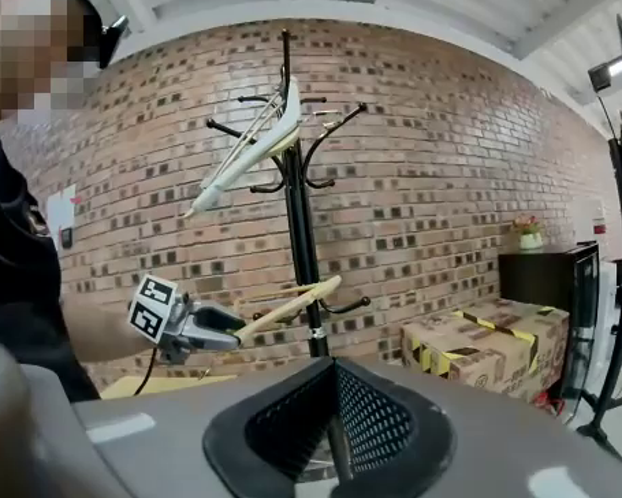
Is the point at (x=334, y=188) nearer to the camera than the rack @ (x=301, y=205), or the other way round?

The rack @ (x=301, y=205) is nearer.

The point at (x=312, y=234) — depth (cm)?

The depth is 49.5 cm.

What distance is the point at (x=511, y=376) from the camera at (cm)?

Depth: 38.8 cm.

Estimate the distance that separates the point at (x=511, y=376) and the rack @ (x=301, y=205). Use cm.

I get 79.7 cm.

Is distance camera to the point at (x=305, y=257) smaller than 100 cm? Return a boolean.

true

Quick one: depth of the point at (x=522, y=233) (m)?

The point at (x=522, y=233) sits about 0.784 m away.

